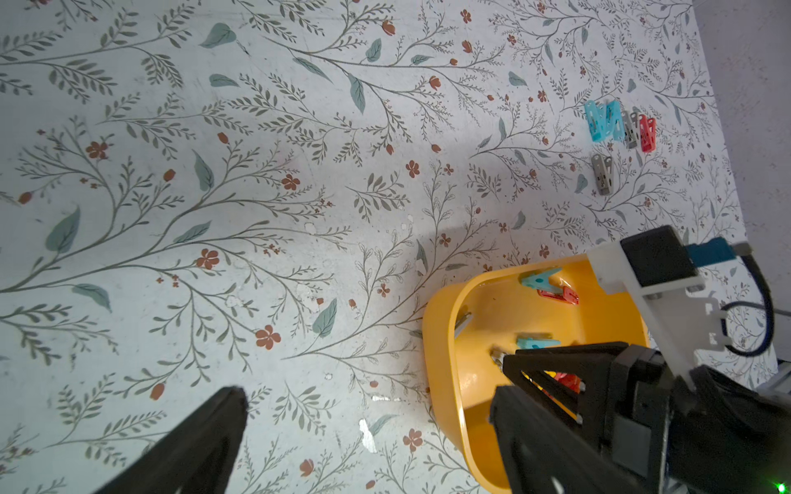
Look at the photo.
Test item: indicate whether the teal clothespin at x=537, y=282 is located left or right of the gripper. right
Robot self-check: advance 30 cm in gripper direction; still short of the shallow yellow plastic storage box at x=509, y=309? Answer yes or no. no
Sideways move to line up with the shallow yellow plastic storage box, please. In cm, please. 14.6 cm to the right
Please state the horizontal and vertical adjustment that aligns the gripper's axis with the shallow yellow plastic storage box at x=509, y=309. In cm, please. 14.6 cm to the right, 11.6 cm down
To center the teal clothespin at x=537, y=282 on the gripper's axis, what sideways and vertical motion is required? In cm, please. 18.2 cm to the right, 9.4 cm down
